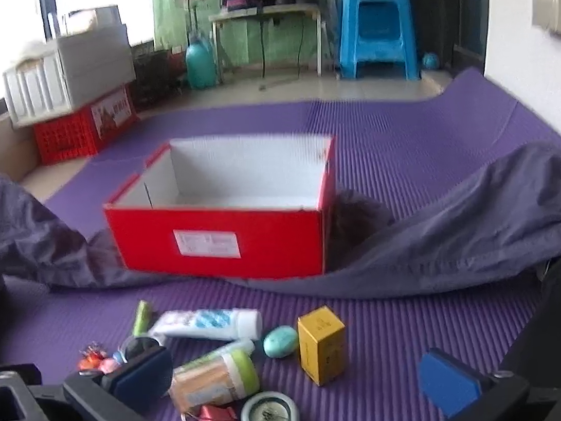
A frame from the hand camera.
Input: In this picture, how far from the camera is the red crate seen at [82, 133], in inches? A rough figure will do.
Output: The red crate seen at [82, 133] sits about 39 inches away.
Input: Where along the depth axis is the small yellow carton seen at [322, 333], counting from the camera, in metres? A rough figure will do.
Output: Estimated at 0.33 metres.
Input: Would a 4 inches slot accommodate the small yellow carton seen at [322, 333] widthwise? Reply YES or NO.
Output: YES
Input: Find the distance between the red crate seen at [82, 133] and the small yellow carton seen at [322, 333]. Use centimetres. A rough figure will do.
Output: Roughly 105 centimetres.
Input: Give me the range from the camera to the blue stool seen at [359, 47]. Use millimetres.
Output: I'd estimate 1478 millimetres.
